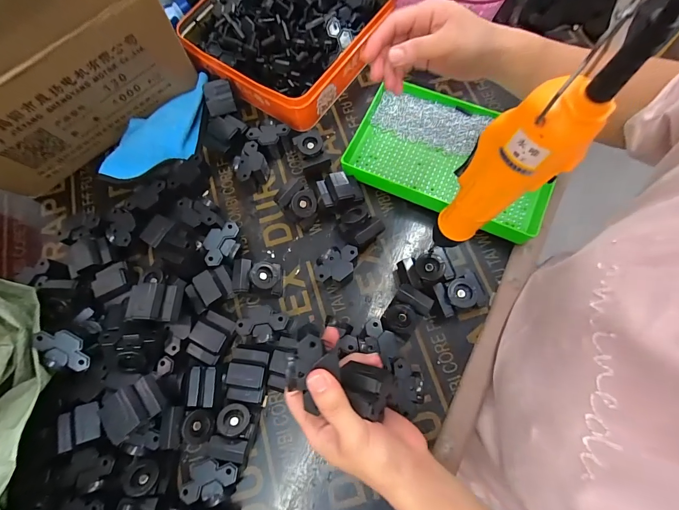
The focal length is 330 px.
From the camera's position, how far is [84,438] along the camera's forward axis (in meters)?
0.326

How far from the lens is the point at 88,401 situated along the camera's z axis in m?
0.345

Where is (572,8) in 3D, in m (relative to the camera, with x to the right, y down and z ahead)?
(0.347, -0.370, 0.512)

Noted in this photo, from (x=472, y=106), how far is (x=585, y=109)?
1.052ft

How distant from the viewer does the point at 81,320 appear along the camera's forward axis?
366mm

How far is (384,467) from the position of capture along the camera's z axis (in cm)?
23.2

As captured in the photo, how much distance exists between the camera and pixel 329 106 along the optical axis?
48.3 cm

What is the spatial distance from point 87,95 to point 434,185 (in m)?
0.430

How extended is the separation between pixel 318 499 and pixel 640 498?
27.7cm

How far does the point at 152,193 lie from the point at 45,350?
20.6cm

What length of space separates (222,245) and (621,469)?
0.379 meters

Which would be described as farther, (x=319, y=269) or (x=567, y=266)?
(x=319, y=269)

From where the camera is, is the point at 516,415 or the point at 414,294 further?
the point at 414,294

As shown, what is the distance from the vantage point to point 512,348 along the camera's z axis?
0.329m

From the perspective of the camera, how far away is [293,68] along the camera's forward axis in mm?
450

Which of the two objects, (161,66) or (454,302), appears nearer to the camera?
(454,302)

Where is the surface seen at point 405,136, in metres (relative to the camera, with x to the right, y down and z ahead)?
(0.088, -0.160, 0.454)

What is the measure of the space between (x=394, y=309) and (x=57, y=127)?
44.8 cm

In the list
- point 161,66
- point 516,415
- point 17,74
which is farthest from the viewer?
point 161,66

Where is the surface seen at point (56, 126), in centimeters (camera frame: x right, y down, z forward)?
(-33.6, -15.3, 37.9)

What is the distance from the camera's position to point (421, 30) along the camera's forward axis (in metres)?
0.309

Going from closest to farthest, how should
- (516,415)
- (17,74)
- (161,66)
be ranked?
(516,415), (17,74), (161,66)

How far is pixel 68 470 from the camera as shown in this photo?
12.63 inches
